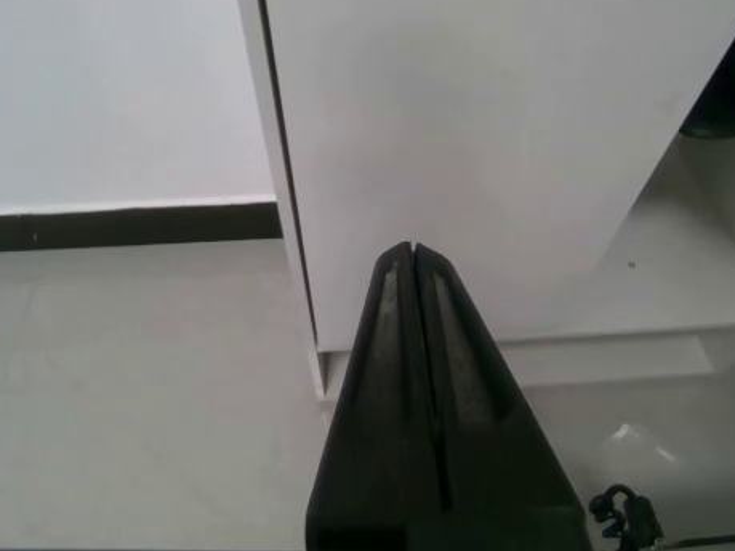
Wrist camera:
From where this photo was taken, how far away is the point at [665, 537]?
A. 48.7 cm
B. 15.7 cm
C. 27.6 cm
A
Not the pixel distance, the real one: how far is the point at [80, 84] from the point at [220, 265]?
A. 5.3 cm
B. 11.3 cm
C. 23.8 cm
C
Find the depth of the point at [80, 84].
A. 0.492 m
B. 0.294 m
A
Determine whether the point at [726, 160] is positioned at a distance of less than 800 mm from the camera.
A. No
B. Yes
B
